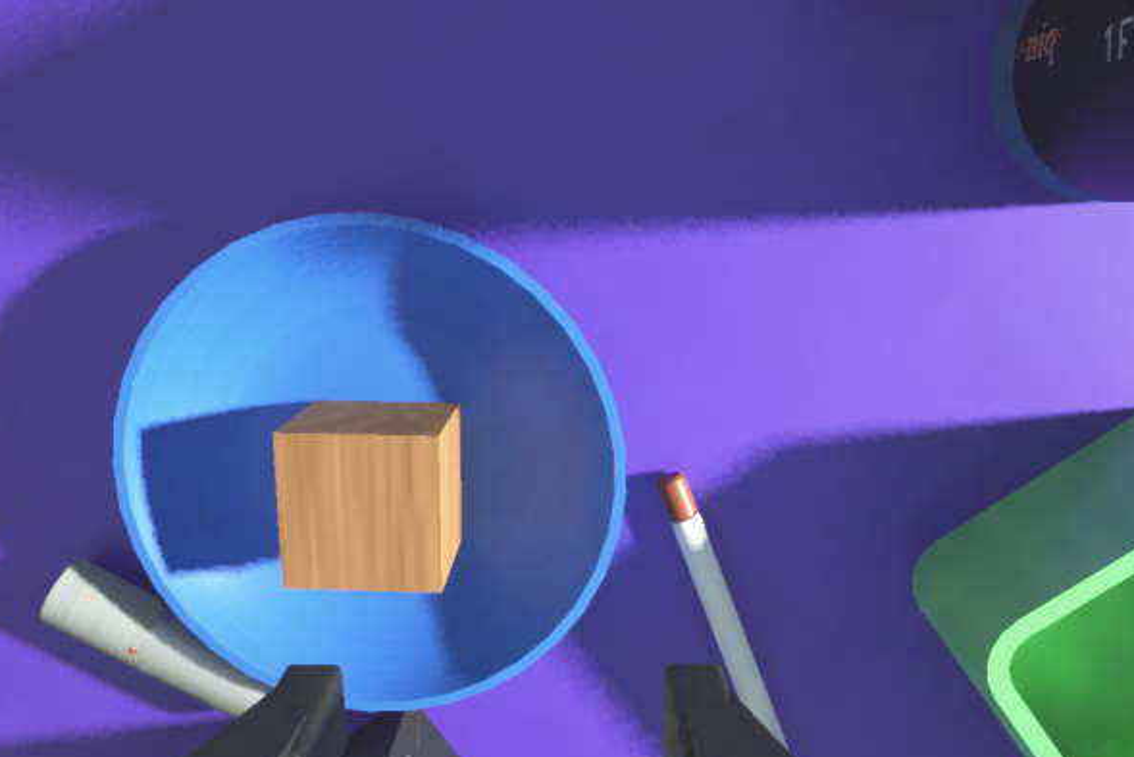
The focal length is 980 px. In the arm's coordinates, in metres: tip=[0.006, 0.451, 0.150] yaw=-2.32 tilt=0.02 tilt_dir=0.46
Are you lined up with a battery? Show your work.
Battery: pixel (145, 636)
Going straight down, the gripper lands at: (538, 488)
Error right in the image ≈ -0.114 m
Error up in the image ≈ -0.042 m
Image right, in the arm's axes = (cos(yaw), sin(yaw)) = (cos(-2.32), sin(-2.32)) = (-0.681, -0.732)
Image up, in the arm's axes = (-sin(yaw), cos(yaw)) = (0.732, -0.681)
Move = error right * image right + error up * image up = -0.114 * (-0.681, -0.732) + (-0.042) * (0.732, -0.681) = (0.047, 0.112) m
Goal = tip + move = (0.006, 0.451) + (0.047, 0.112) = (0.053, 0.563) m
Distance to move = sqrt(0.047^2 + 0.112^2) = 0.121 m
Lined up (within 0.02 m)? 0.121 >= 0.02, so no
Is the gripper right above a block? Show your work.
Block: pixel (368, 495)
Going straight down, the gripper lands at: (538, 488)
Error right in the image ≈ -0.041 m
Error up in the image ≈ 0.009 m
Image right, in the arm's axes = (cos(yaw), sin(yaw)) = (cos(-2.32), sin(-2.32)) = (-0.681, -0.732)
Image up, in the arm's axes = (-sin(yaw), cos(yaw)) = (0.732, -0.681)
Move = error right * image right + error up * image up = -0.041 * (-0.681, -0.732) + 0.009 * (0.732, -0.681) = (0.035, 0.024) m
Goal = tip + move = (0.006, 0.451) + (0.035, 0.024) = (0.041, 0.475) m
Distance to move = sqrt(0.035^2 + 0.024^2) = 0.042 m
Lined up (within 0.02 m)? 0.042 >= 0.02, so no
